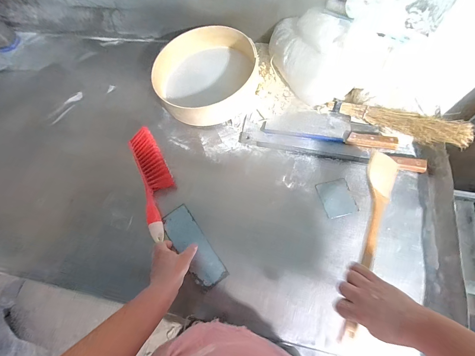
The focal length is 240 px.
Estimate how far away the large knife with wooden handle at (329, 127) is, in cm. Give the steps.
Endpoints: (266, 120), (398, 139)
True span: about 35.3 cm
Span in pixels = sqrt((398 - 266)^2 + (139 - 120)^2) = 133 px
Distance = focal length * true span / span in pixels = 240 * 35.3 / 133 = 63.7 cm
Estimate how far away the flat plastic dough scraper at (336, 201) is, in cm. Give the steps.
Endpoints: (329, 181), (344, 216)
True span: about 9.1 cm
Span in pixels = sqrt((344 - 329)^2 + (216 - 181)^2) = 38 px
Distance = focal length * true span / span in pixels = 240 * 9.1 / 38 = 57.5 cm
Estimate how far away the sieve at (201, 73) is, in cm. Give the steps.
Endpoints: (150, 77), (259, 77)
True span: about 32.1 cm
Span in pixels = 259 - 150 = 109 px
Distance = focal length * true span / span in pixels = 240 * 32.1 / 109 = 70.7 cm
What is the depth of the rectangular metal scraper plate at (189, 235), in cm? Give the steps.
Endpoints: (170, 212), (216, 284)
True span: about 19.6 cm
Span in pixels = sqrt((216 - 170)^2 + (284 - 212)^2) = 85 px
Distance = focal length * true span / span in pixels = 240 * 19.6 / 85 = 55.3 cm
